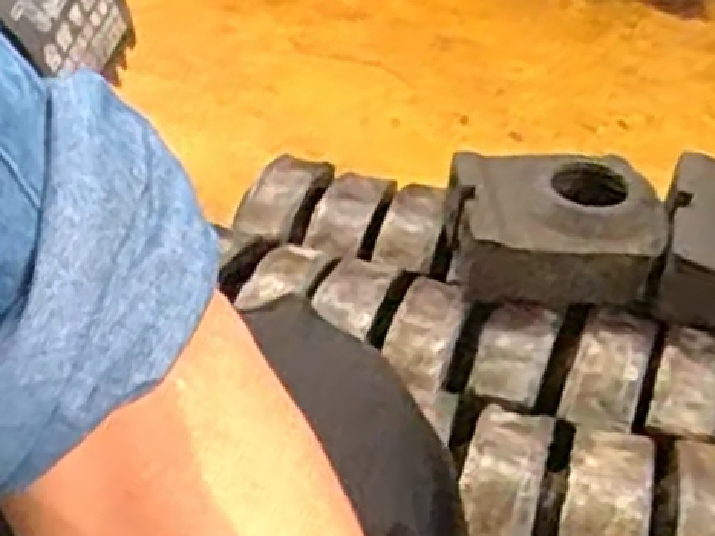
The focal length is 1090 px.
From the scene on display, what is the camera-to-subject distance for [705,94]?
5.907 feet

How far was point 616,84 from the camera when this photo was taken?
1.862 m

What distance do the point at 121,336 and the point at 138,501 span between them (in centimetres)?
4.8

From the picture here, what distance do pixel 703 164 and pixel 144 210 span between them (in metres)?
0.917

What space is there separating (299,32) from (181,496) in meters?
1.944

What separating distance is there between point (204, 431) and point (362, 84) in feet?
5.074

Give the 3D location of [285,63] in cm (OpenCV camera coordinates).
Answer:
(-12.4, -33.9, 186.9)

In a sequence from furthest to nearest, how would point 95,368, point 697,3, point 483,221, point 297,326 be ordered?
point 697,3
point 483,221
point 297,326
point 95,368

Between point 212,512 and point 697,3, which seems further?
point 697,3

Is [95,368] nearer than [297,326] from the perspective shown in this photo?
Yes

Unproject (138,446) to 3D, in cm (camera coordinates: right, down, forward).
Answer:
(-6.1, 5.0, 29.7)

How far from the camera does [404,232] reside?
1.177m

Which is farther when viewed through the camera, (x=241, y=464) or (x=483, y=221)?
(x=483, y=221)

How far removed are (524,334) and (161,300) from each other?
76.7cm

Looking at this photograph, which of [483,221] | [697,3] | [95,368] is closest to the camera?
[95,368]

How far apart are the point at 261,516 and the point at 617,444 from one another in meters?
0.661

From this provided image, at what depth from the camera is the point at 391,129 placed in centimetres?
174.3

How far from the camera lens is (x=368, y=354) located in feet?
1.383

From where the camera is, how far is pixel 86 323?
10.94 inches

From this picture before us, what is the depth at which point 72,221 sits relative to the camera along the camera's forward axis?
278mm

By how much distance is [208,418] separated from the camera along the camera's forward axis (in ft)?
0.986

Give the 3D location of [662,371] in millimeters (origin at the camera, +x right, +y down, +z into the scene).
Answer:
(265, 93, 993)

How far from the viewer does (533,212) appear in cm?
105.4
